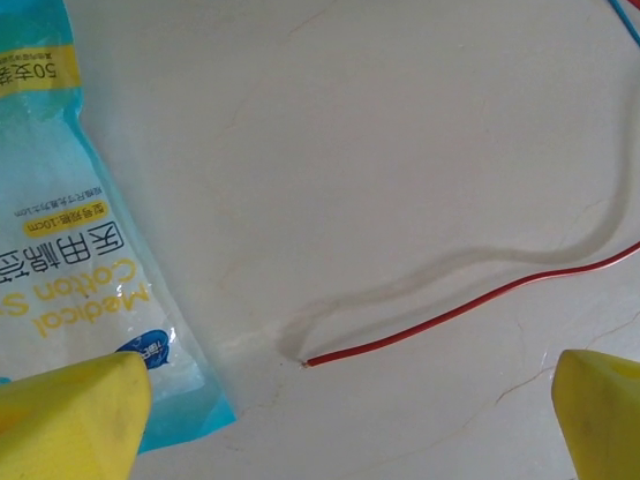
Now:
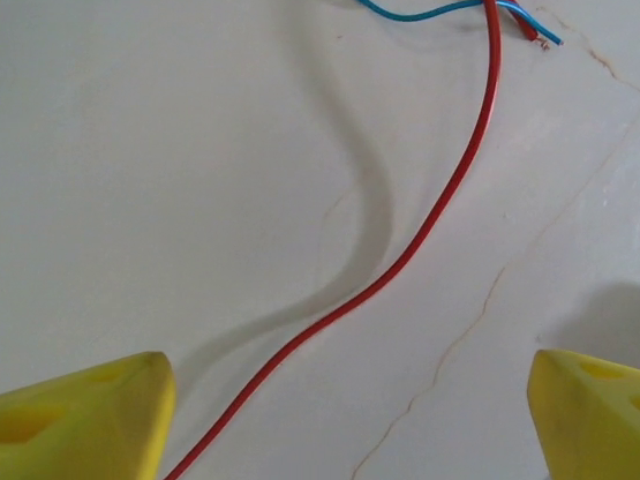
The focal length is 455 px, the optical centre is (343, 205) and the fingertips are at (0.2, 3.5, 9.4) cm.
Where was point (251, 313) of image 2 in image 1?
[515, 244]
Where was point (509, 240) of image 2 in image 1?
out of view
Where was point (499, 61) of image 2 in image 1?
out of view
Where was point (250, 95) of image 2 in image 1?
[588, 111]
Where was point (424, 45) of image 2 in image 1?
out of view
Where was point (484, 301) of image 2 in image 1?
[637, 313]
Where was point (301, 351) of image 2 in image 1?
[530, 286]
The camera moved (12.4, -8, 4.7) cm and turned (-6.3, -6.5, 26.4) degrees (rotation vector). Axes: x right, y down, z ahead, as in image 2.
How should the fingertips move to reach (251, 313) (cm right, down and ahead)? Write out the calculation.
In image 1: (515, 244)
Lens distortion: small
Without the rotation = (515, 244) rotated by (6.3, 6.5, -26.4) degrees = (564, 99)
Parallax in x = 564 − 251 = 313 px
Pixels from centre = 564 − 343 = 221 px
Depth = (focal length × move right − pixels from centre × move ahead) / parallax = (455 × 12.4 − 221 × 4.7) / 313 = (5642 − 1038.7) / 313 = 4603.3 / 313 = 14.7 cm
Right of the camera = (x − centre x) × depth / focal length = (251 − 343) × 14.7 / 455 = -3.0 cm
Down from the camera = (y − centre y) × depth / focal length = (313 − 205) × 14.7 / 455 = 3.5 cm
From the fingertips = (right, down, depth) − fingertips = (-3.0, 3.5, 14.7) − (0.2, 3.5, 9.4) = (-3.2, 0.0, 5.3) cm
Is that point where the fingertips would close? no
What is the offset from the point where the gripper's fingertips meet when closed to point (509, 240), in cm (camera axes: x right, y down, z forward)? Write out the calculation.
In image 1: out of view, so can't triangulate
Depth ≈ 15.7 cm
Right of the camera = (x − centre x) × depth / focal length = (509 − 343) × 15.7 / 455 = 5.7 cm
Down from the camera = (y − centre y) × depth / focal length = (240 − 205) × 15.7 / 455 = 1.2 cm
From the fingertips = (right, down, depth) − fingertips = (5.7, 1.2, 15.7) − (0.2, 3.5, 9.4) = (5.5, -2.3, 6.3) cm
Is that point where the fingertips would close? no
